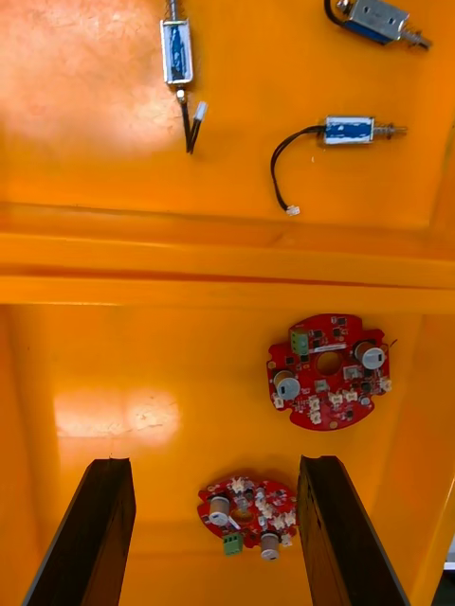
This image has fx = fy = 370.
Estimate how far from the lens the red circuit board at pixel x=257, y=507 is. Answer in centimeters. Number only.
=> 31.3
